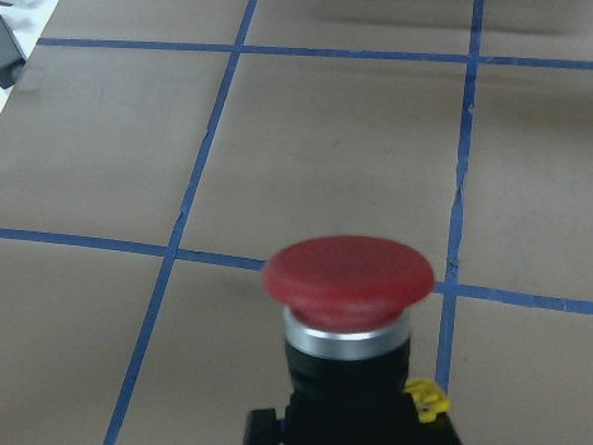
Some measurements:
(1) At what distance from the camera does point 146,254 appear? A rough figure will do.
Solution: Close to 52 cm.
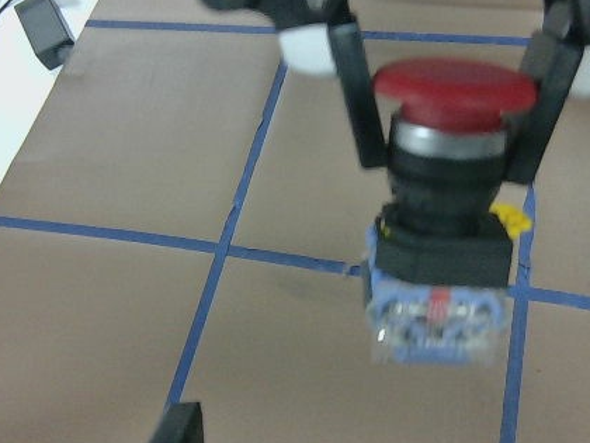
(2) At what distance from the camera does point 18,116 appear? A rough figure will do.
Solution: Close to 71 cm.
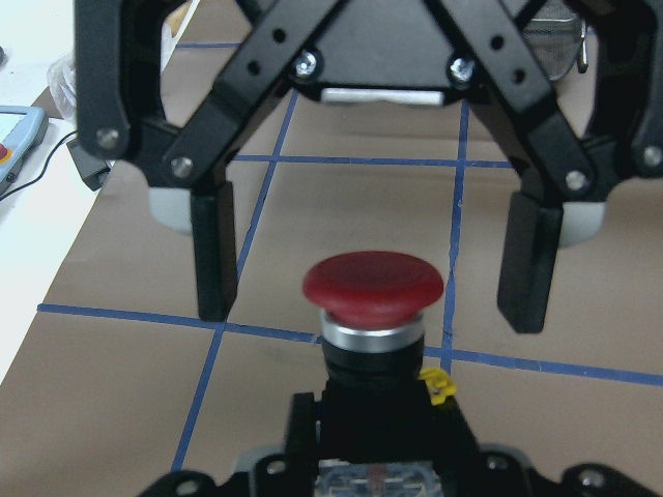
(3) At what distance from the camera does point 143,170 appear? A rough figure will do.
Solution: Close to 12 cm.
